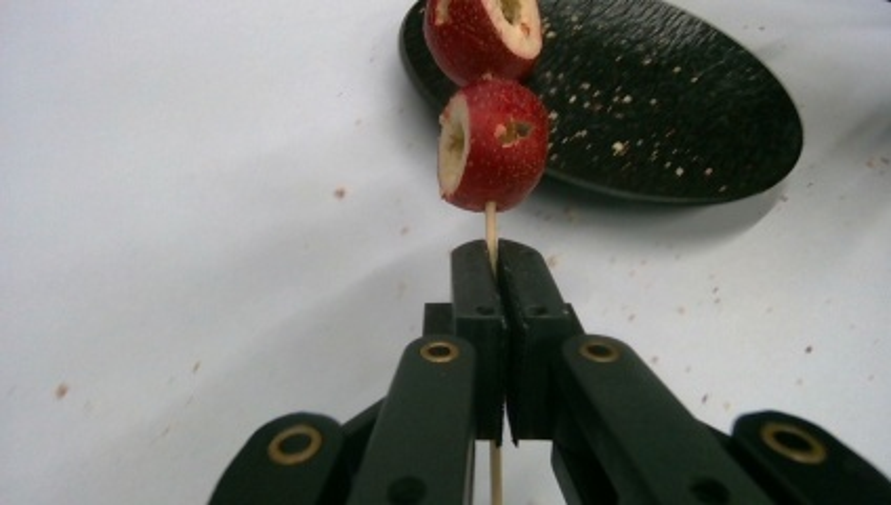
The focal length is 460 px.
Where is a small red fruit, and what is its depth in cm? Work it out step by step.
Pixel: (492, 120)
Edges: (493, 81), (493, 200)
Span in pixels = 200 - 81 = 119 px
True span ≈ 2.3 cm
Depth = focal length · true span / span in pixels = 460 · 2.3 / 119 = 8.9 cm
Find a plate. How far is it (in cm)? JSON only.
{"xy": [675, 120], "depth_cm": 23.6}
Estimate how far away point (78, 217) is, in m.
0.165
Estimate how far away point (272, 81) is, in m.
0.229
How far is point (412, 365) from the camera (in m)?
0.068
